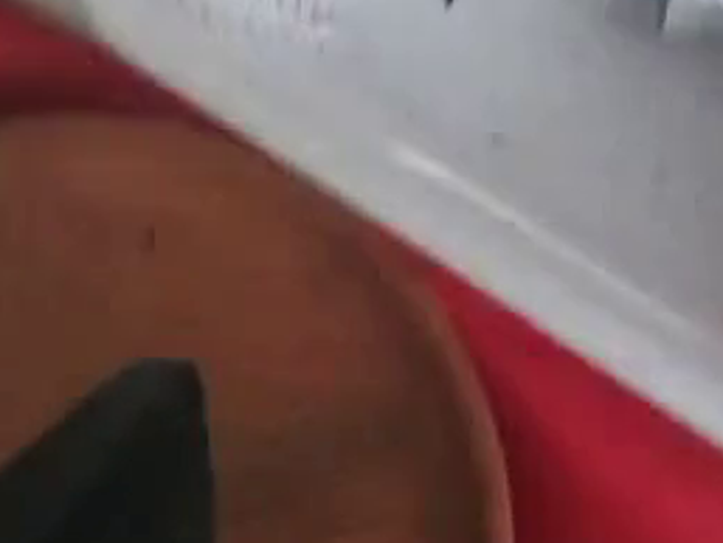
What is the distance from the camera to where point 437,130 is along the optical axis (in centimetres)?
24.9

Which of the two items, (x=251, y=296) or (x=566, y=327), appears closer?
(x=566, y=327)

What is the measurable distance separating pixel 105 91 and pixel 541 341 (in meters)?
0.091

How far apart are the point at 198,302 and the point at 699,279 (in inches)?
3.41

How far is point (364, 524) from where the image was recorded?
0.242 meters

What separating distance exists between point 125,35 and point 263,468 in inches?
3.88

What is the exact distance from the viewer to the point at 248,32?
0.684 ft

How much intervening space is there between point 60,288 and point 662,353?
129 millimetres

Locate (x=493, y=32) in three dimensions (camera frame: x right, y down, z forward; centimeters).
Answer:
(2.3, -4.2, 24.5)

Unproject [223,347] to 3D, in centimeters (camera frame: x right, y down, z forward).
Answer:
(-2.3, 1.3, 24.8)

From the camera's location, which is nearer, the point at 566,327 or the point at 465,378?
the point at 566,327

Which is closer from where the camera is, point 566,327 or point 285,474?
point 566,327

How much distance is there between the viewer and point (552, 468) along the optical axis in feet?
0.770

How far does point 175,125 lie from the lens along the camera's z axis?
247 mm

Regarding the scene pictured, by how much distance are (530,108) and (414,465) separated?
0.064 meters

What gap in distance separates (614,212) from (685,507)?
51mm

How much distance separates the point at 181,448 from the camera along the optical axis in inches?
4.41

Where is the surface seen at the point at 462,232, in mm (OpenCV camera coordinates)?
(12, -5, 166)

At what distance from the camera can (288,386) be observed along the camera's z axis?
24.5 centimetres

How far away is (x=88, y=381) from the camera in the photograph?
0.834 feet

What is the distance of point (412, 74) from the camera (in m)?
0.249
